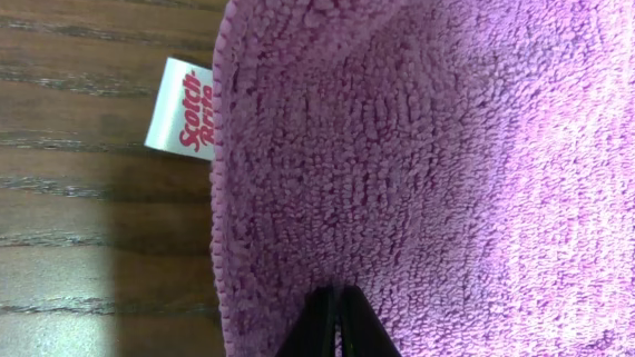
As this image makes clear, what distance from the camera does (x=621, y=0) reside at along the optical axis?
0.340 feet

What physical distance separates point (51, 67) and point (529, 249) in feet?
0.433

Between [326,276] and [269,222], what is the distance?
21 millimetres

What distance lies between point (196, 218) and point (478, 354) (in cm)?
9.2

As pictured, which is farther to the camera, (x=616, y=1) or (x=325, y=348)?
(x=616, y=1)

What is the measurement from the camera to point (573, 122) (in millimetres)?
106

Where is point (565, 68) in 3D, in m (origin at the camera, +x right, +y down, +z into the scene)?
(0.073, -0.032, 0.102)

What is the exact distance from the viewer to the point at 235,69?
0.082 m

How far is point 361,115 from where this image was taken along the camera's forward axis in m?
0.092

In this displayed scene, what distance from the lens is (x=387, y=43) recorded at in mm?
91

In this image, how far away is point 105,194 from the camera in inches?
3.18

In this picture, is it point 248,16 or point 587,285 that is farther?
point 587,285

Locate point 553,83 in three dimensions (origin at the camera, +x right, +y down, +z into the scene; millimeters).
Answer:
(69, -28, 102)

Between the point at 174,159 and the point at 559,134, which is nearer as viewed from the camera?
the point at 174,159

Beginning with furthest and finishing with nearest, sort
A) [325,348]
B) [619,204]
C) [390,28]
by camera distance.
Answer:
[619,204]
[390,28]
[325,348]

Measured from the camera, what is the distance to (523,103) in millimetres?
101

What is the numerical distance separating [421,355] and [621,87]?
103mm

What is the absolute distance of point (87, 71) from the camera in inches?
3.06

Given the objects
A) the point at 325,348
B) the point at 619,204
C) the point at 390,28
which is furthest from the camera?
the point at 619,204

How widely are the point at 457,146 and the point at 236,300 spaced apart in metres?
0.070

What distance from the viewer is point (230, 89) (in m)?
0.082

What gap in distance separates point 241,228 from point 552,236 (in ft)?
0.309

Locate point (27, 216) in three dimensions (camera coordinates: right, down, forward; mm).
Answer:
(-60, 8, 77)
